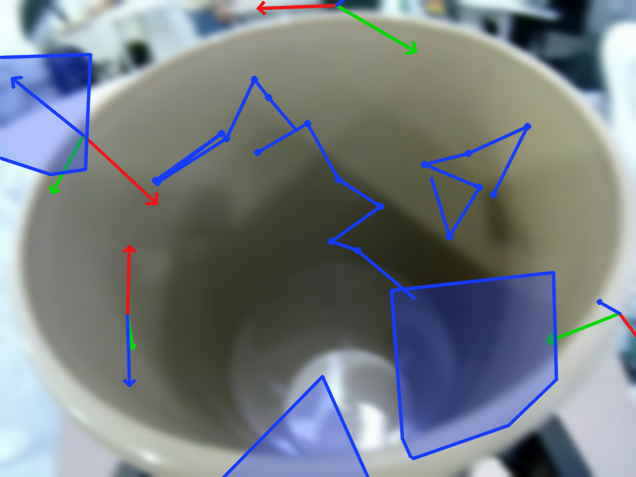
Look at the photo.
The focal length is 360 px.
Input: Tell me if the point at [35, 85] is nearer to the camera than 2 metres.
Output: Nope.
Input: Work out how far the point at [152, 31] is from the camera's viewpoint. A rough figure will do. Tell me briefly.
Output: The point at [152, 31] sits about 2.7 metres away.
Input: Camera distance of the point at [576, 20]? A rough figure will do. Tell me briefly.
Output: Roughly 1.6 metres.
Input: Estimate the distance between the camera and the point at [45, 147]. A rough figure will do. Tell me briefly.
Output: The point at [45, 147] sits about 0.7 metres away.
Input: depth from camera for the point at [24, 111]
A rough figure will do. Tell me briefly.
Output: About 3.6 metres.
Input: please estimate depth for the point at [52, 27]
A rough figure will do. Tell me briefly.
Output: 2.9 metres.
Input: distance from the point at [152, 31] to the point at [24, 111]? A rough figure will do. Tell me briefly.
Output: Just about 2.7 metres.
